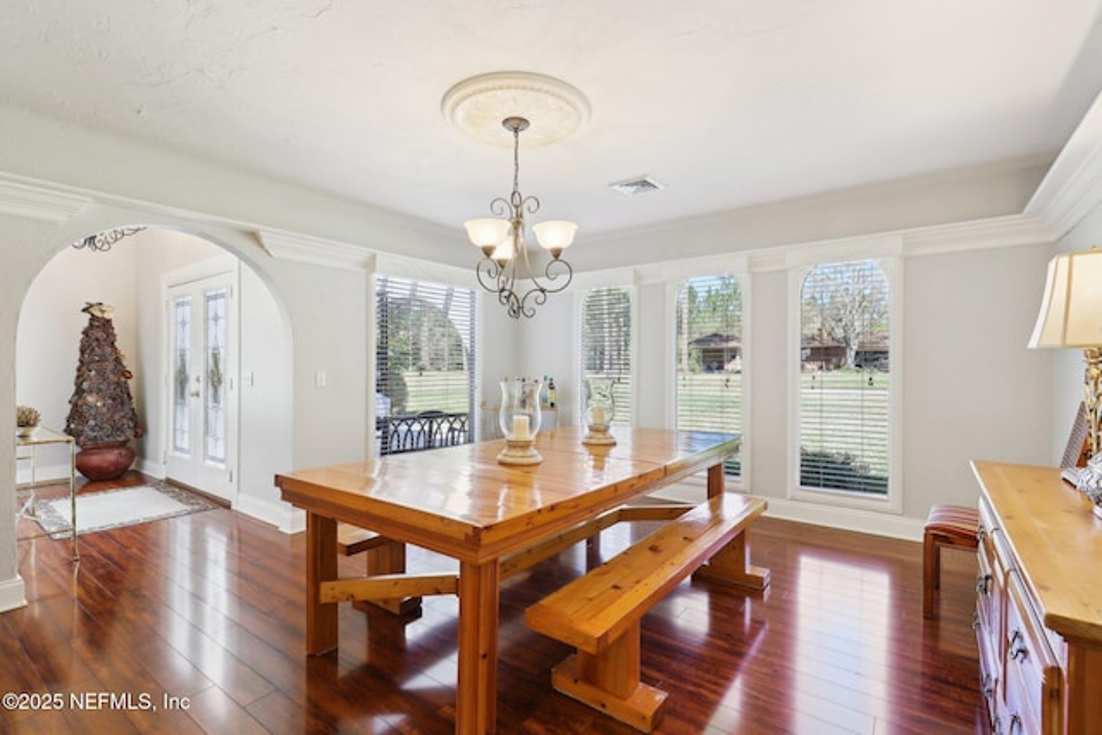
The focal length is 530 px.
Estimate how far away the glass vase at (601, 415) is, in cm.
303.7
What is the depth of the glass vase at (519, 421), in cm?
236.9
